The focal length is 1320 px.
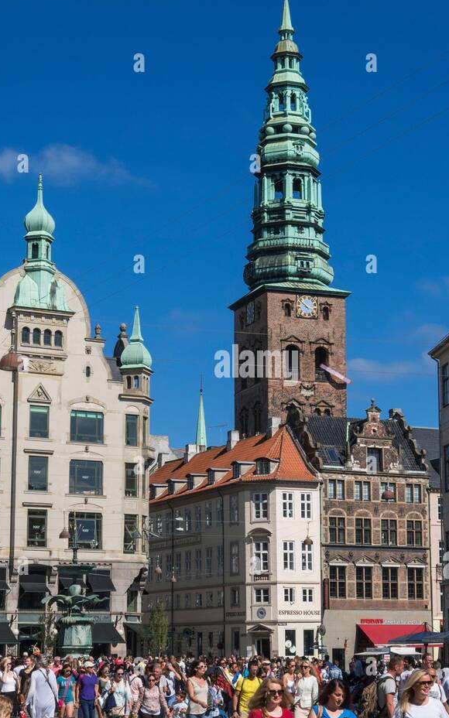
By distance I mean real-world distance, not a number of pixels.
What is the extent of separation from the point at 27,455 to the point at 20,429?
129cm

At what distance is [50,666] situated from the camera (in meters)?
28.6

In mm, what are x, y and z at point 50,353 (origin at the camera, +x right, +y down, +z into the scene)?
(-8422, -238, 64452)

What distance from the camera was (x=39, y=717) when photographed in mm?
22445

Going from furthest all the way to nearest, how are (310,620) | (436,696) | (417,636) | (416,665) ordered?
1. (310,620)
2. (417,636)
3. (416,665)
4. (436,696)

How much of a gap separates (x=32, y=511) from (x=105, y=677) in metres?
30.7

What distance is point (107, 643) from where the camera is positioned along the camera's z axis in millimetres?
61599

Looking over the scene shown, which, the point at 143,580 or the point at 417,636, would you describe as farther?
the point at 143,580

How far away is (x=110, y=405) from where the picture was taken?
65554mm

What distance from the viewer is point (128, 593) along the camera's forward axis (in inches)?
2519

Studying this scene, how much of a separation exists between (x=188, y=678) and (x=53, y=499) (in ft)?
136

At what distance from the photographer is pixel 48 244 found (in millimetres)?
69596

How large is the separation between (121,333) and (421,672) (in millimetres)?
59693

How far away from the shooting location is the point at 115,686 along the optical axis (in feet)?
93.0

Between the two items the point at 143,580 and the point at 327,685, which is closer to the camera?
the point at 327,685

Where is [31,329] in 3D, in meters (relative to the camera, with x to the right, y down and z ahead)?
(-9.34, -1.44, 64.39)

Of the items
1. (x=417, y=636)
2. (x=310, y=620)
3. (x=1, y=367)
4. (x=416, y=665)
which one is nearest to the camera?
(x=416, y=665)

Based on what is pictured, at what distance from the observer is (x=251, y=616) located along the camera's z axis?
77910 millimetres

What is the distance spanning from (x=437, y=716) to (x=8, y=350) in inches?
2088

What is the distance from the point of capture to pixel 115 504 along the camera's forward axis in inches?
2530

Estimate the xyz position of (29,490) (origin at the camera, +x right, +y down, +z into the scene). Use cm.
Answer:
(-927, 622, 6286)

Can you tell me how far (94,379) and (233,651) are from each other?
2223 centimetres

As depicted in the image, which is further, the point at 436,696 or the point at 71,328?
the point at 71,328
